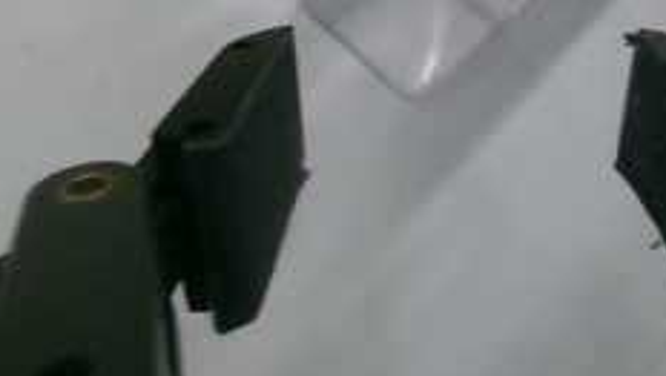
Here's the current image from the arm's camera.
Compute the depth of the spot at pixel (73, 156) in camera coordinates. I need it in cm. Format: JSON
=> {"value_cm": 19.8}
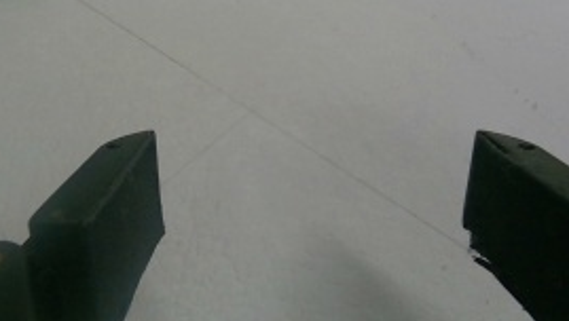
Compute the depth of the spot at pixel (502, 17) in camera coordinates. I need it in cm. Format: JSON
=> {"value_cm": 21.5}
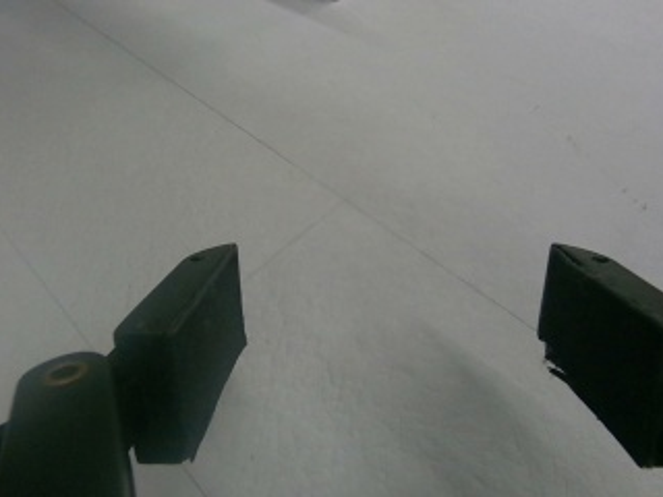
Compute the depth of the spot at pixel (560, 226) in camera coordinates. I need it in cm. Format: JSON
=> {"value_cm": 15.9}
